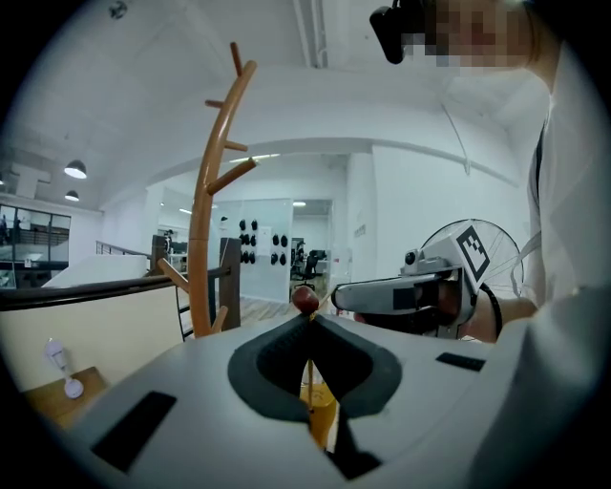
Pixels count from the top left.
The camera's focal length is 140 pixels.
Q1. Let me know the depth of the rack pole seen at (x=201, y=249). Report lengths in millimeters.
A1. 203 mm

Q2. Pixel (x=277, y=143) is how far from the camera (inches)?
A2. 45.2 in

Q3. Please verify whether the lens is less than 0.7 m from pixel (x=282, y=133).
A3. no

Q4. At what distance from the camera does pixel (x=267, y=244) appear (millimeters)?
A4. 3212 mm

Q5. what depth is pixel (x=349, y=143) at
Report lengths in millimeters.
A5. 1095 mm

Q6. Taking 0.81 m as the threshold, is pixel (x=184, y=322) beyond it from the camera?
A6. yes

